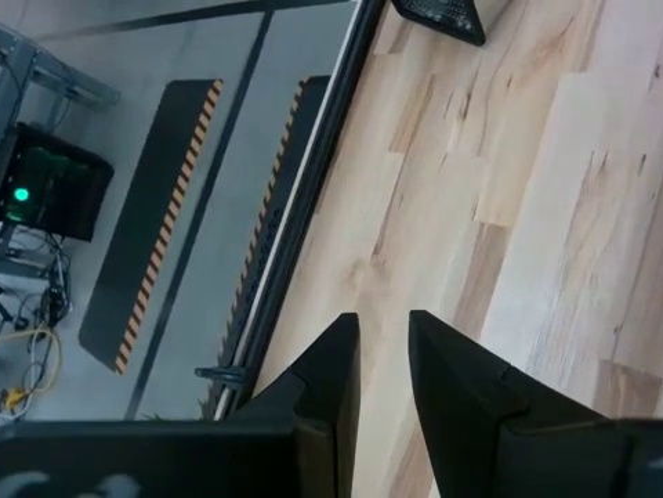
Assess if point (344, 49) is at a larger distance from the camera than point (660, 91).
yes

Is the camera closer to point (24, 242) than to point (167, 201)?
no

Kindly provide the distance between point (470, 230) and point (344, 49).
around 0.28 meters

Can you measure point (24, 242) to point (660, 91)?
around 3.34 meters

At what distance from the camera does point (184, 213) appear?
around 2.18 meters

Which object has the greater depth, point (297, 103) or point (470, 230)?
point (297, 103)

